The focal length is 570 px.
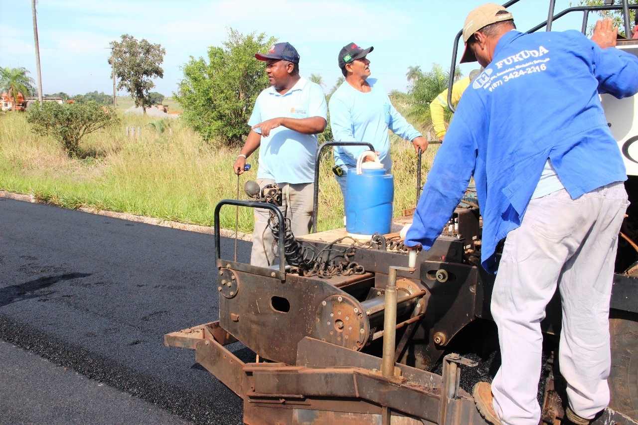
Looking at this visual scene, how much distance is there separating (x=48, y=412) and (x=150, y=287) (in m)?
2.31

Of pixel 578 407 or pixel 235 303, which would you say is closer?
pixel 578 407

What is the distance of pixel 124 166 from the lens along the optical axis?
42.0 feet

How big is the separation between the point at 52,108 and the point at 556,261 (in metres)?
16.9

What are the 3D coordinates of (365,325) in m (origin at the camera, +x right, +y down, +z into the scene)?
(0.20, 0.49, 2.46)

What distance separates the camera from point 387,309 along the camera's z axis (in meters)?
2.19

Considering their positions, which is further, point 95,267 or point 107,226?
point 107,226

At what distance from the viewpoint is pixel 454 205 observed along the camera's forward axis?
2.29 meters

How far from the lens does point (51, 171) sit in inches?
555

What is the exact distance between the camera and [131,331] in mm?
4273

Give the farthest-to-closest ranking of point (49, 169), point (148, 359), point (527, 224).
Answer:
point (49, 169)
point (148, 359)
point (527, 224)

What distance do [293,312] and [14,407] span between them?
1.70 m

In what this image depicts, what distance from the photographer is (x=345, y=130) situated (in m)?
4.88

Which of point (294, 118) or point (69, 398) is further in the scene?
point (294, 118)

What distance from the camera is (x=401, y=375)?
90.9 inches

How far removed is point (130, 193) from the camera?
417 inches

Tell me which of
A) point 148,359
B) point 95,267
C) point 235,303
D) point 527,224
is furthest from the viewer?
point 95,267

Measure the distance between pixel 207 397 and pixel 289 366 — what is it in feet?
2.90

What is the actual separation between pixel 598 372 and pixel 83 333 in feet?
11.5

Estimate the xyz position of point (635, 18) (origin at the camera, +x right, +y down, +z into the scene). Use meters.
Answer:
(1.90, -1.17, 3.40)

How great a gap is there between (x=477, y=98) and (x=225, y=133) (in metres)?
14.8

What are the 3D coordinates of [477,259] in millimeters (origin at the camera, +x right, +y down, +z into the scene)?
(807, 238, 2873)

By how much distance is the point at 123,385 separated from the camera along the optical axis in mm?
3395
